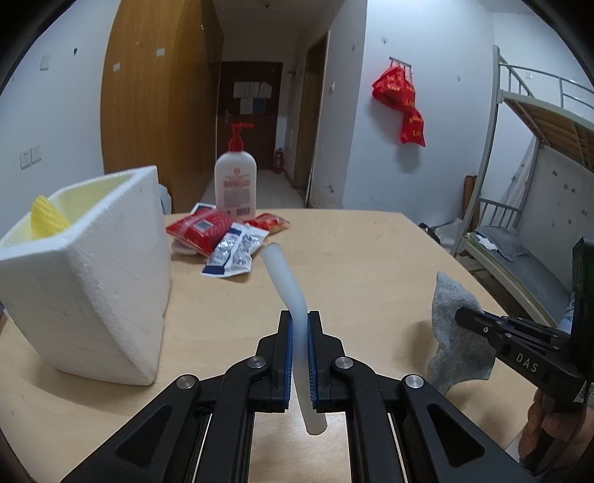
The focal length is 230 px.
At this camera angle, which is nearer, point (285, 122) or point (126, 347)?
point (126, 347)

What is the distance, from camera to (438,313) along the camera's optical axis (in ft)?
0.628

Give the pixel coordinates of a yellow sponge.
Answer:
(46, 220)

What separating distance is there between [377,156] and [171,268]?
163.6 centimetres

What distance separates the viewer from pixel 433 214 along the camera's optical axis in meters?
1.943

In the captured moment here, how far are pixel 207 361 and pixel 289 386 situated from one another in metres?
0.169

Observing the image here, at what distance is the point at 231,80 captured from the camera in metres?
2.855

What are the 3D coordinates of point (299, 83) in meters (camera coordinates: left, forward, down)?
(-0.018, 2.540, -2.469)

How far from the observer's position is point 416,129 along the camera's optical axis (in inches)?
52.77

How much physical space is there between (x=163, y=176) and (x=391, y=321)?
5.562ft

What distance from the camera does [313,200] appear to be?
2378 millimetres

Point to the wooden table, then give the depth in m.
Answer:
(353, 260), 0.387 m

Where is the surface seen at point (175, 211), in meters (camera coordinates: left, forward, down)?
(0.960, 1.583, -0.370)

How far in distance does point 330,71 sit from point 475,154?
164.3 centimetres

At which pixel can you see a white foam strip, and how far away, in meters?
(283,286), 0.123 meters

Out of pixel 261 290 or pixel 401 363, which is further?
pixel 261 290

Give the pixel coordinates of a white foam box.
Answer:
(88,282)

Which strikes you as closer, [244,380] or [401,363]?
[244,380]

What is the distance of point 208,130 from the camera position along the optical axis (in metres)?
2.696

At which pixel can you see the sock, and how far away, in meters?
(454, 330), 0.176 meters

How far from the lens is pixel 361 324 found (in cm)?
27.0

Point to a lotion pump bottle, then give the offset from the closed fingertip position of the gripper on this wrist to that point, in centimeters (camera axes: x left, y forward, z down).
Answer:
(235, 183), offset (11.7, 27.0, -17.5)

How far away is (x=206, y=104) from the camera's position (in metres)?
2.252
